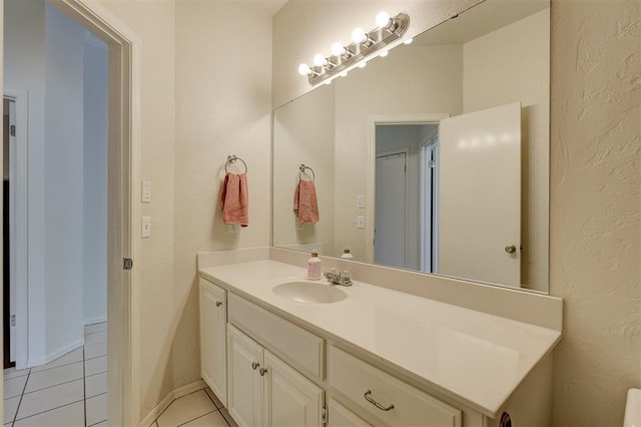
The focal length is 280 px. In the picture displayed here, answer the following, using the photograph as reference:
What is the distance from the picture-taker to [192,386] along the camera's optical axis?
70.9 inches

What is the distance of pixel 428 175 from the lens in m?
1.31

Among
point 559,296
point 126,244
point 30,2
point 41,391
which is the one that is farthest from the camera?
point 30,2

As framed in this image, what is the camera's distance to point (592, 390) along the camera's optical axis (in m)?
0.84

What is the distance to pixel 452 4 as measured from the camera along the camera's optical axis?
3.76 ft

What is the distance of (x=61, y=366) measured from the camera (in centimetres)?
208

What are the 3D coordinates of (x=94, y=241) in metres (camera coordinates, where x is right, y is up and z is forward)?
(-2.25, -0.27, 2.84)

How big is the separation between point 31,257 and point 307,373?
235cm

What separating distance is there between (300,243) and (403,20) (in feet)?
4.50

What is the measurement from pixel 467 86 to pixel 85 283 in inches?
141

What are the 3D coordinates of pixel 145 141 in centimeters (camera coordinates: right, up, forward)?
(-93, 38, 152)

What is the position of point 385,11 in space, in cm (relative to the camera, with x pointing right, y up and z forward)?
(31, 98, 138)

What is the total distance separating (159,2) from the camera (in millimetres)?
1596

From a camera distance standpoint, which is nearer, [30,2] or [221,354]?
[221,354]

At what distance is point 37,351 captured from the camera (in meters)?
2.09

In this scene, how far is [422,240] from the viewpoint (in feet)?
4.26

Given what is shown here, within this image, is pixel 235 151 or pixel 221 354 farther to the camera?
pixel 235 151

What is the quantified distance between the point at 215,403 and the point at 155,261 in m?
0.93

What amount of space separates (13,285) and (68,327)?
1.67ft

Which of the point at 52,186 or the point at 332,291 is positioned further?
the point at 52,186

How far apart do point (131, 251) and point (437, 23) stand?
1769 mm

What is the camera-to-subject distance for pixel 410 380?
0.69m

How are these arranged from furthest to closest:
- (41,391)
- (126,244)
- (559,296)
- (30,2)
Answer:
(30,2)
(41,391)
(126,244)
(559,296)
